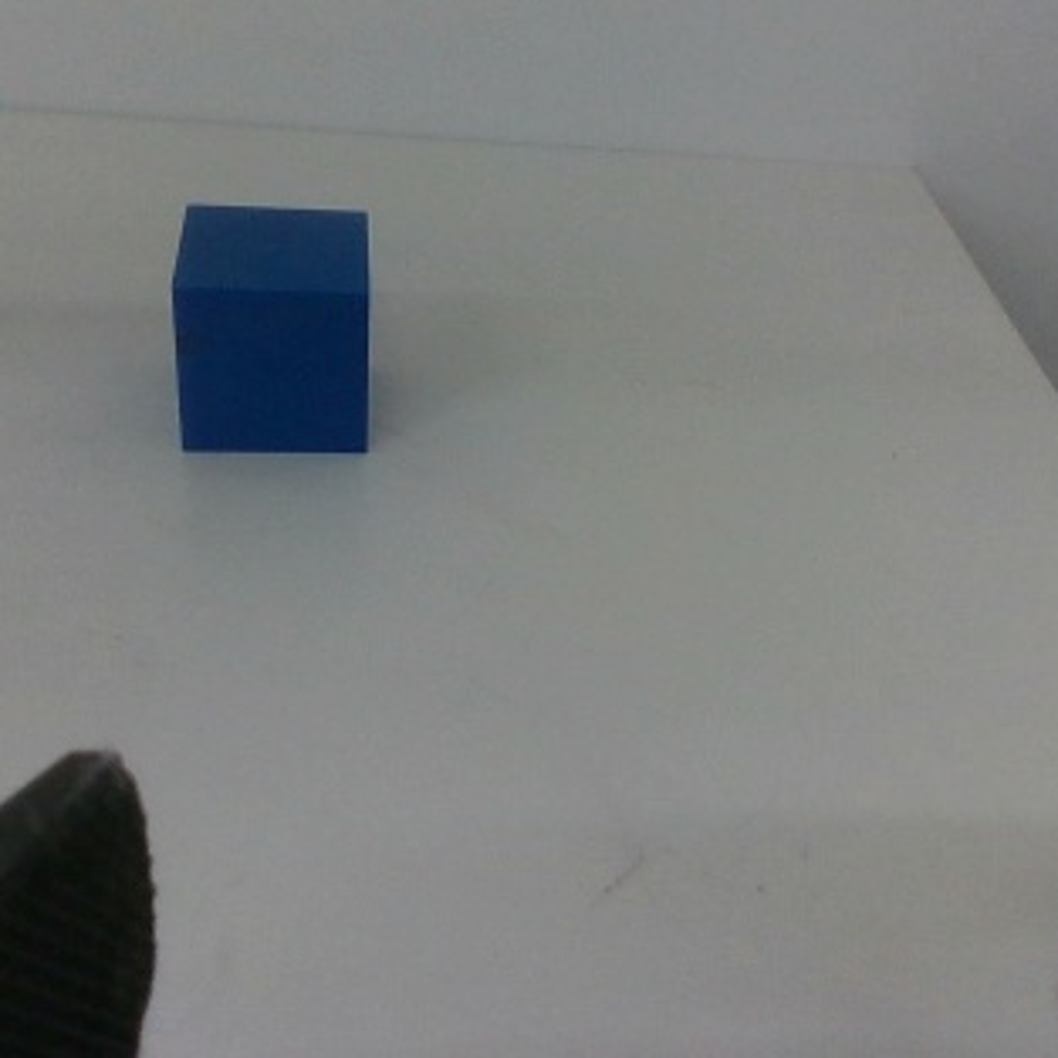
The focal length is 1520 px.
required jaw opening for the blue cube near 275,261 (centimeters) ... 5
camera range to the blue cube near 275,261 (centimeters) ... 42
